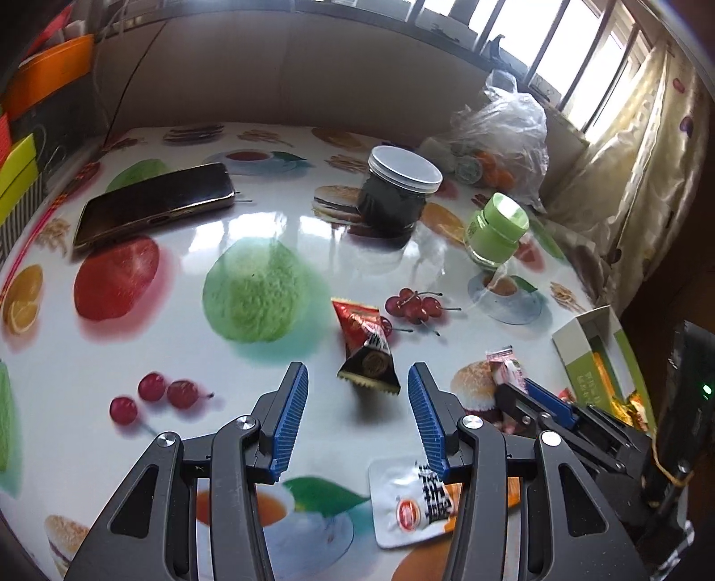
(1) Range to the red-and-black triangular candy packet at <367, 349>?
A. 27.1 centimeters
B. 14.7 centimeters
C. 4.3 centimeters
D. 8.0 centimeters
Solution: B.
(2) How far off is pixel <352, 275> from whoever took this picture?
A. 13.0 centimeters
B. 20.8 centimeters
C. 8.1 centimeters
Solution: B.
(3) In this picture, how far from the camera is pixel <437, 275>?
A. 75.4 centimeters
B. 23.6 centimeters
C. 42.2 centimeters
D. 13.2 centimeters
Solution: B.
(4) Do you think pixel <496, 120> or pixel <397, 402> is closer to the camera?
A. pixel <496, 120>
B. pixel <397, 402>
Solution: B.
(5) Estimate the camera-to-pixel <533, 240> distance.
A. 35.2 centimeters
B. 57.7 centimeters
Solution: A.
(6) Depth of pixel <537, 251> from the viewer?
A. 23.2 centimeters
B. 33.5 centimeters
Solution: B.
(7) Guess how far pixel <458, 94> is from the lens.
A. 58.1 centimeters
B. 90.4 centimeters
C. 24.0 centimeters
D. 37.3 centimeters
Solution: D.
